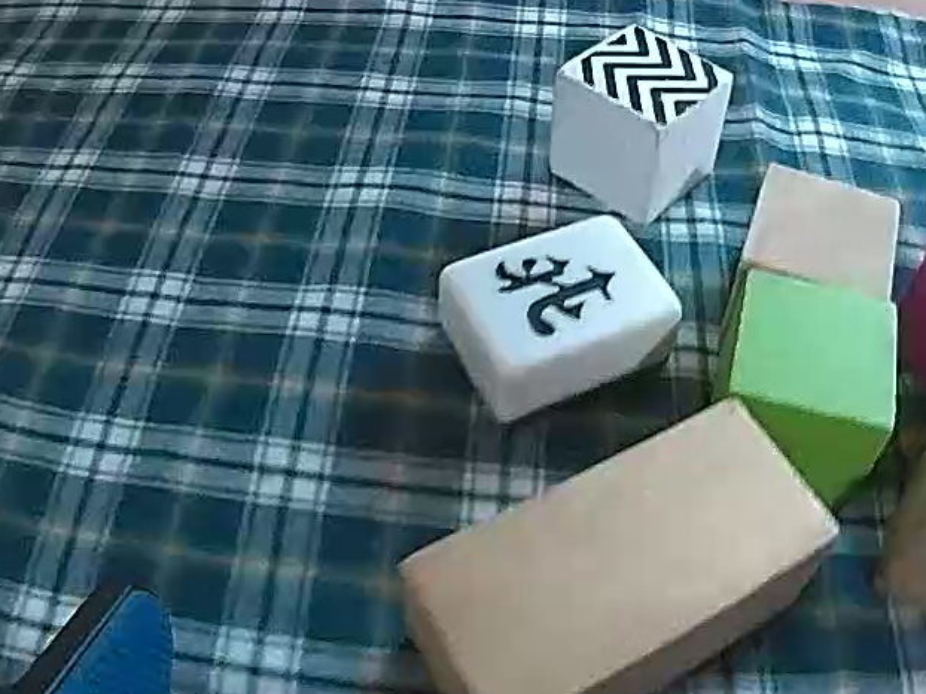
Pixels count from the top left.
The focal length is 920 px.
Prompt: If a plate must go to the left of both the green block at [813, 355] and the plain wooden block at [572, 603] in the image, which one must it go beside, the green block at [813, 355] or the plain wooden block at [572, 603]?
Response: the plain wooden block

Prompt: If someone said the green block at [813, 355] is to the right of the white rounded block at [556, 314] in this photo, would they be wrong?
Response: no

